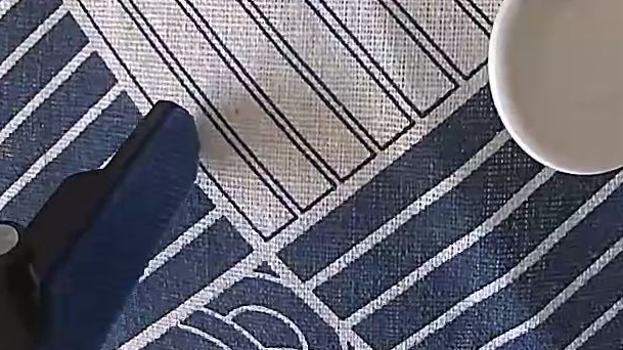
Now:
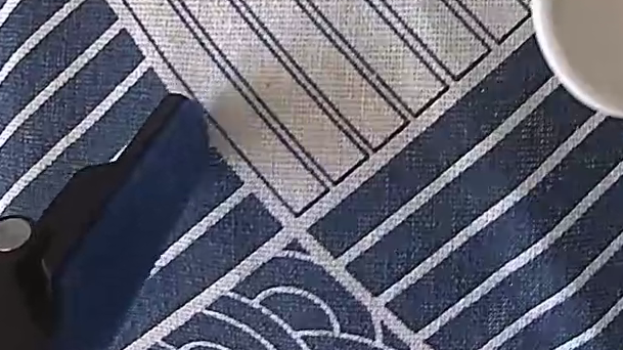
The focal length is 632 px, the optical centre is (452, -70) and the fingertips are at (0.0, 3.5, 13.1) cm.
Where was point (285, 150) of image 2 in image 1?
[254, 177]
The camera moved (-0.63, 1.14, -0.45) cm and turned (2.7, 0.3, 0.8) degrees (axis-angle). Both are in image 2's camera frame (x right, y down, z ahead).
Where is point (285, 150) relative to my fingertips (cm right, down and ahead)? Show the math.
Same point in image 1: (254, 177)
Lens distortion: too large to triangulate
Depth ≈ 11.3 cm
Right of the camera ≈ -3.2 cm
Down from the camera ≈ 4.2 cm
From the fingertips = (right, down, depth) - fingertips = (-3.2, 4.2, 11.3) - (0.0, 3.5, 13.1) = (-3.2, 0.7, -1.8) cm
Between the fingers? maybe
